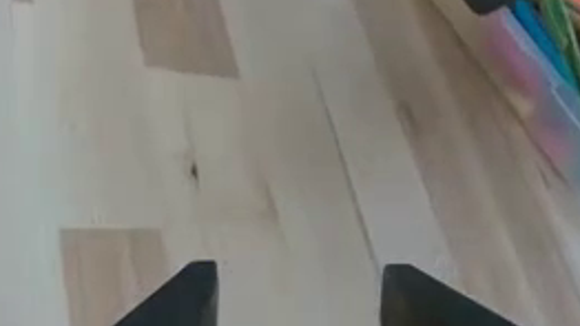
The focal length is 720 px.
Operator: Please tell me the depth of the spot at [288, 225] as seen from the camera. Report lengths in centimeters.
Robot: 29.0 cm from the camera.
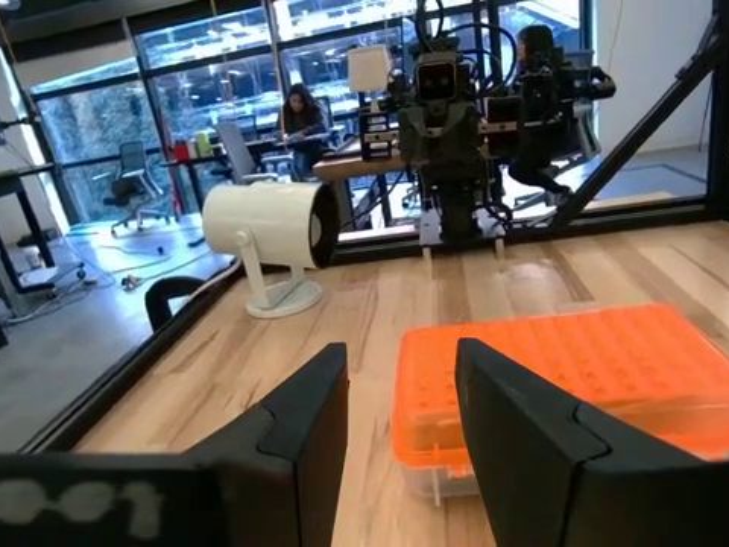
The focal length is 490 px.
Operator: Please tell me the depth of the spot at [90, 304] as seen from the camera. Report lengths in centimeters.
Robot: 340.4 cm from the camera.
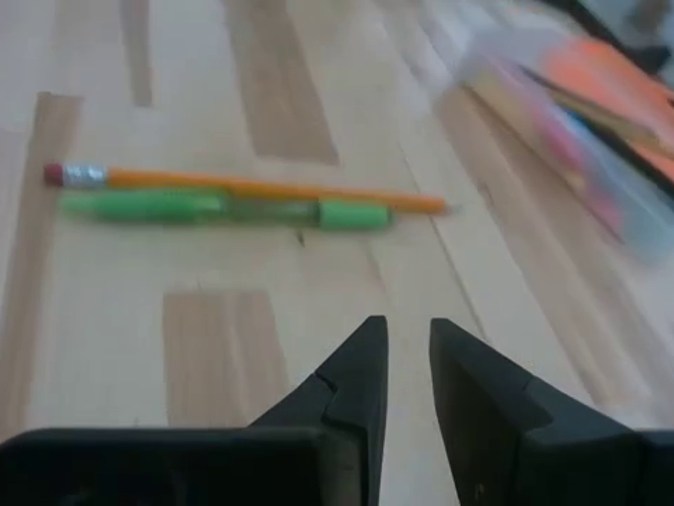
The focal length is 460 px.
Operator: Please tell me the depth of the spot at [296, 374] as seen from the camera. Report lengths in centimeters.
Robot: 16.0 cm from the camera.
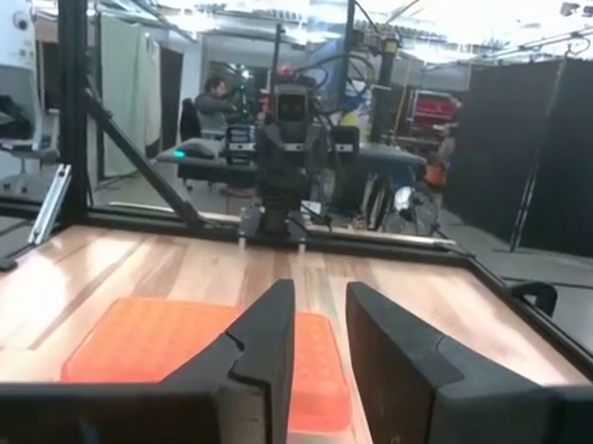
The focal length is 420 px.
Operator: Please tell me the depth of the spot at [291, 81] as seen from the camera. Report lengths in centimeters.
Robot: 62.7 cm from the camera.
